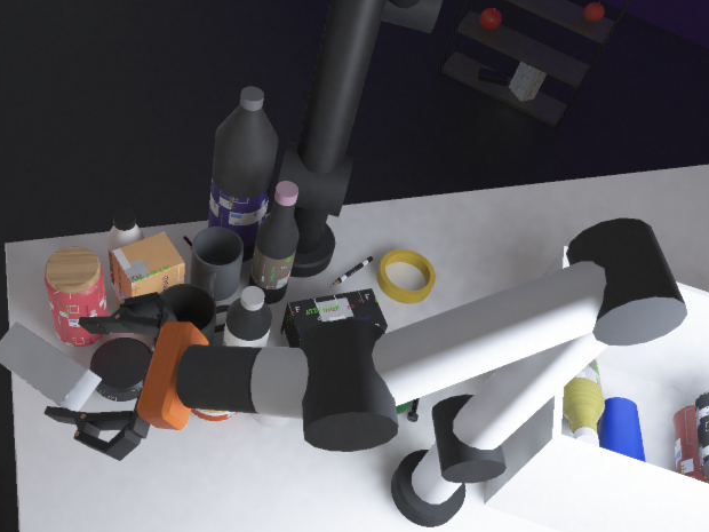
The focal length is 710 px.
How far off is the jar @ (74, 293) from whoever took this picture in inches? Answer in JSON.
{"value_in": 35.1}
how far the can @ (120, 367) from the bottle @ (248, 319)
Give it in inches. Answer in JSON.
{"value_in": 7.5}
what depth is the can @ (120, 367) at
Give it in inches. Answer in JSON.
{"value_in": 37.3}
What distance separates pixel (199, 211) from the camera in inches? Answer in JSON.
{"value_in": 88.1}
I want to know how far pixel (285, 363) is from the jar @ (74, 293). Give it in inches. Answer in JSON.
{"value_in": 17.9}
